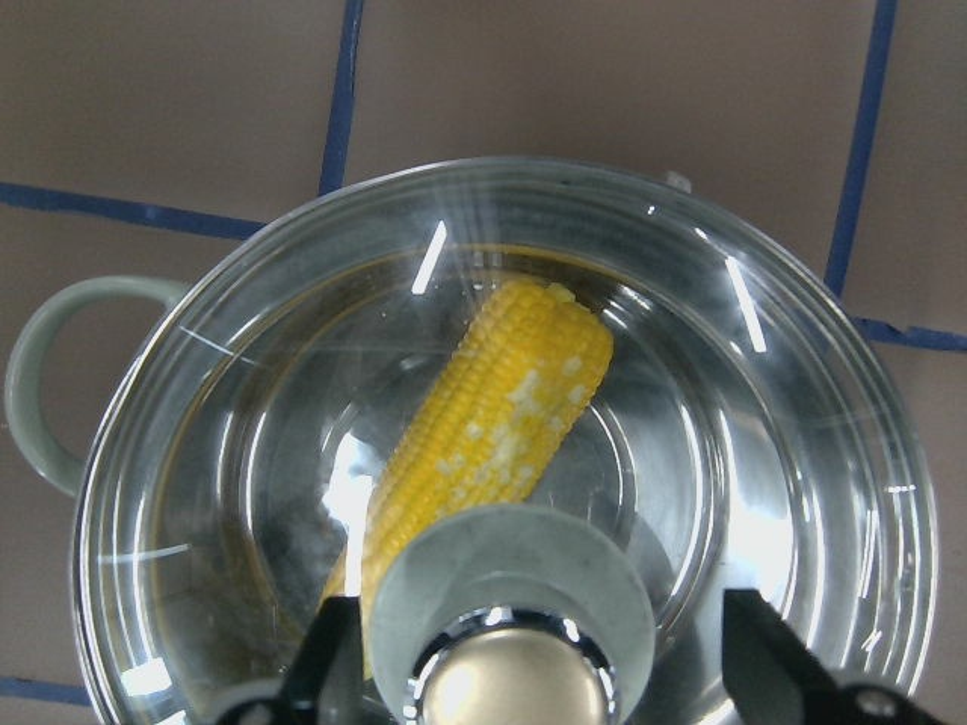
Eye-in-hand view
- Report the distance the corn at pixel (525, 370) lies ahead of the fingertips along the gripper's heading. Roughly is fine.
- 3 inches
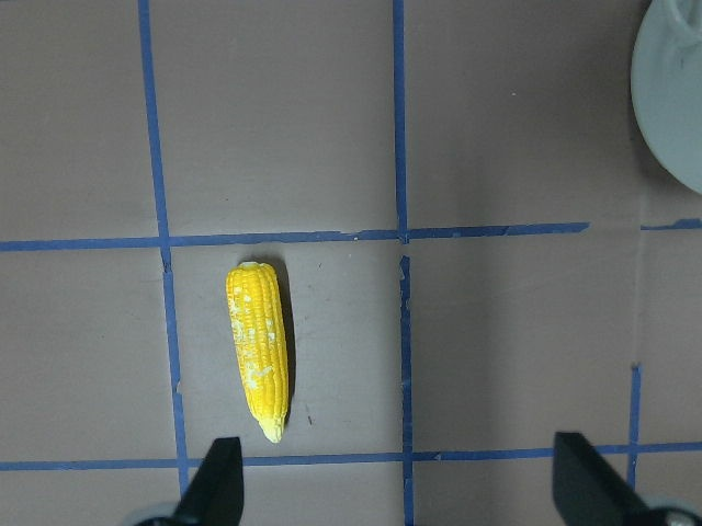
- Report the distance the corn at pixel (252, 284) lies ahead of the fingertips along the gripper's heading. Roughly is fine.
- 12 inches
